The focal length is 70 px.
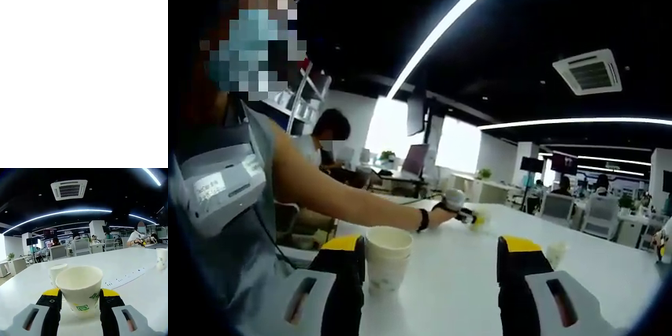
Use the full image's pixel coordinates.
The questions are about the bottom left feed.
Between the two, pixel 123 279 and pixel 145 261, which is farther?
pixel 145 261

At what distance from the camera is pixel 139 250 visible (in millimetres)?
615

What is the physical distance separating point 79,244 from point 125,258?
1744mm

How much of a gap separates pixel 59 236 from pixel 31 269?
5.254 meters

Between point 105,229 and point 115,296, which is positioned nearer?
point 115,296

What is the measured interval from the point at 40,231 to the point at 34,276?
620.4cm

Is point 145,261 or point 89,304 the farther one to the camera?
point 145,261

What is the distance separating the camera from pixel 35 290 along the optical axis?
194 mm

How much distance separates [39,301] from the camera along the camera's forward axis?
2.57 inches

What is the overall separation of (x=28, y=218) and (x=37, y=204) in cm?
130.0

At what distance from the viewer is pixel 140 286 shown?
0.479 ft

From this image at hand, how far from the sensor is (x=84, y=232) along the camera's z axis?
5670mm

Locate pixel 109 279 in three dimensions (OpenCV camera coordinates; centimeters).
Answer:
(8.8, 9.3, 22.7)

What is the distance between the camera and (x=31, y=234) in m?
4.865

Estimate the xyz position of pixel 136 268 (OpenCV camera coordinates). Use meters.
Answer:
(0.233, 0.070, 0.257)

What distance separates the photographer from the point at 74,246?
210.9cm

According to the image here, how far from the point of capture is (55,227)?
519.8 cm

